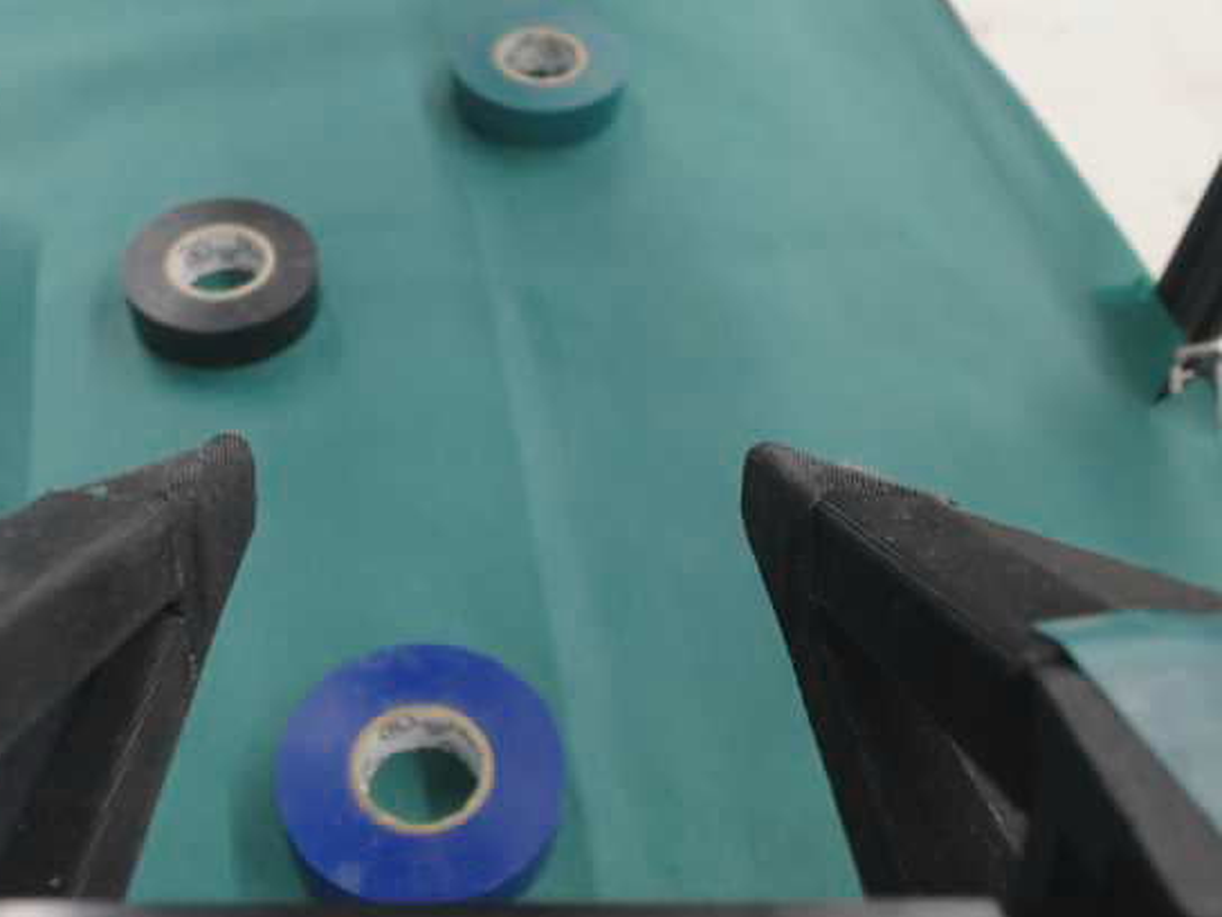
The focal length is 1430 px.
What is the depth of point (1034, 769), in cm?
9.6
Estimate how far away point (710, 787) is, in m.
0.388
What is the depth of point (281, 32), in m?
0.614
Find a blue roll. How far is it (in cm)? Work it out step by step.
Pixel: (409, 697)
Opposite edges: (275, 774), (562, 774)
Apparent span = 562 - 275 = 287 px
Actual span ~ 7.4 cm
Depth = focal length * actual span / apparent span = 1430 * 7.4 / 287 = 36.9 cm
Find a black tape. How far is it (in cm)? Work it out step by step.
Pixel: (221, 273)
Opposite edges: (124, 283), (315, 283)
Apparent span = 315 - 124 = 191 px
Actual span ~ 6.5 cm
Depth = focal length * actual span / apparent span = 1430 * 6.5 / 191 = 48.7 cm
